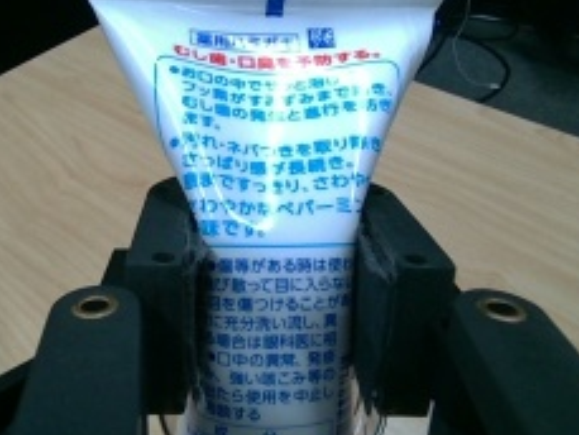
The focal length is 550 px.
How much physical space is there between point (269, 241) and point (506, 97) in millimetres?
1681

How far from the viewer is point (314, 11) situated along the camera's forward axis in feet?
0.302

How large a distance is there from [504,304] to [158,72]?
0.062 m

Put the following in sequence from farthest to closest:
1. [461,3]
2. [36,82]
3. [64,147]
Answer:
1. [461,3]
2. [36,82]
3. [64,147]

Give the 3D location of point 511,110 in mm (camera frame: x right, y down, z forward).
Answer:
(601, -296, 1578)

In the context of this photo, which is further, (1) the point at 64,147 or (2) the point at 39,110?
(2) the point at 39,110

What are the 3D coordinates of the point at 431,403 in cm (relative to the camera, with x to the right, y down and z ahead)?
(2.0, 2.7, 8.4)

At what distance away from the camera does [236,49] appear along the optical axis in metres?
0.089

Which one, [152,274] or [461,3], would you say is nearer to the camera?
[152,274]

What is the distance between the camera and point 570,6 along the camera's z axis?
4.847 ft

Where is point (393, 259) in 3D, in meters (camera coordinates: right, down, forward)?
(0.014, 0.006, 0.080)

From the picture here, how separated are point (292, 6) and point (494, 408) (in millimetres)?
66

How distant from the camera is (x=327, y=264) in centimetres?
9.0

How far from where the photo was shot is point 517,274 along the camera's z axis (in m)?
0.345

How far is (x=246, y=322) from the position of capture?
0.290ft

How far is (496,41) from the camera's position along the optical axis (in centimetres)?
182.9

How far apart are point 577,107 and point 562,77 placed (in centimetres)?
15.1

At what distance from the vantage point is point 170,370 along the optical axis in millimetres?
78

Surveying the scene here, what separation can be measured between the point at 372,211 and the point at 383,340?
23mm

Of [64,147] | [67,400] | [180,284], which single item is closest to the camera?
[67,400]

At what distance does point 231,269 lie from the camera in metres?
0.088

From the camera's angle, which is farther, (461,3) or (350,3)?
(461,3)

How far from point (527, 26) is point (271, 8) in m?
1.994
